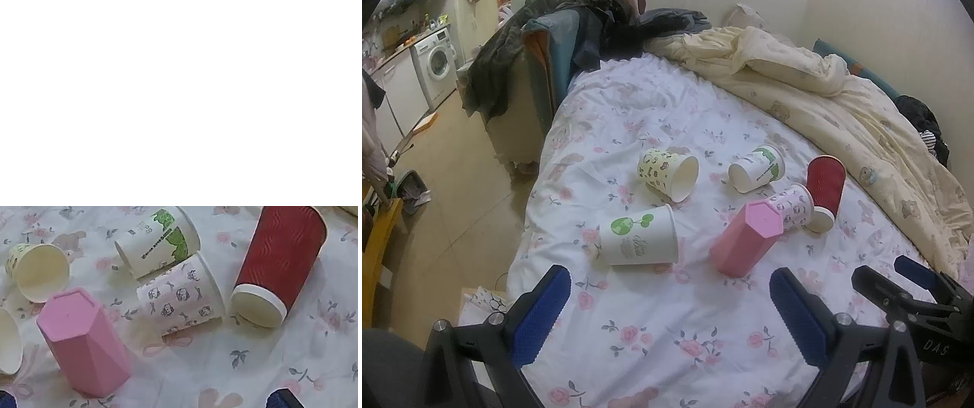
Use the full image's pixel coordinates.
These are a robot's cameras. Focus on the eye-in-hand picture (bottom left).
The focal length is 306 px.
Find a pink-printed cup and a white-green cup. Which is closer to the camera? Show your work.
Pink-printed cup: at (182, 301), depth ~ 27.3 cm
White-green cup: at (158, 240), depth ~ 32.9 cm
Compare the depths: 27.3 < 32.9
Answer: pink-printed cup
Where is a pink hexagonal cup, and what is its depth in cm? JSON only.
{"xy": [86, 346], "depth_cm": 22.5}
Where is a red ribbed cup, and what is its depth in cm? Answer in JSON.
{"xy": [281, 258], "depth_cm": 27.7}
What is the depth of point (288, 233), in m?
0.285
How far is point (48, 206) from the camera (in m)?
0.503
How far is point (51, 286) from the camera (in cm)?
36.0
